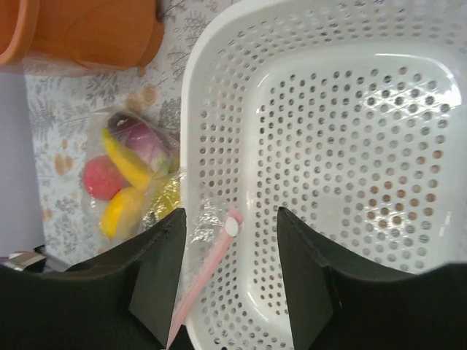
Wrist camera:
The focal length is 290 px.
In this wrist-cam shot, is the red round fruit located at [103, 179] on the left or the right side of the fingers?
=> left
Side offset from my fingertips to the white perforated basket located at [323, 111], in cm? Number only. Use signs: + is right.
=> 8.7
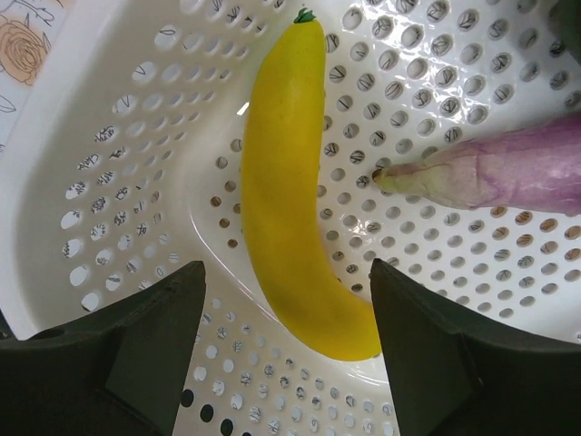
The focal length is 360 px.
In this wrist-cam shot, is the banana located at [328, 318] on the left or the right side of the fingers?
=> right
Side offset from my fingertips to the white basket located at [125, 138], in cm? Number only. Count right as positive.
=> -5.3
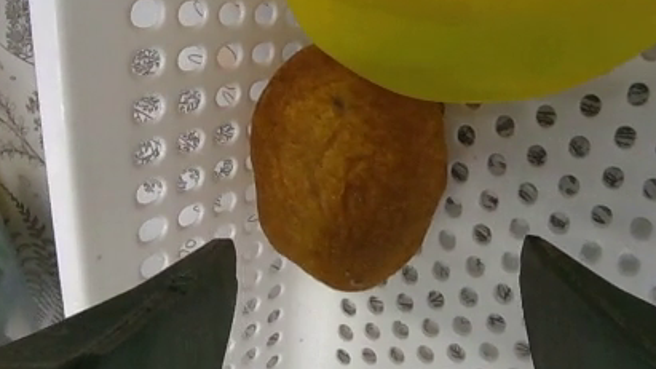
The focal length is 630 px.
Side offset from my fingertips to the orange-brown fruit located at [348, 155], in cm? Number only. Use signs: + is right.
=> -0.7
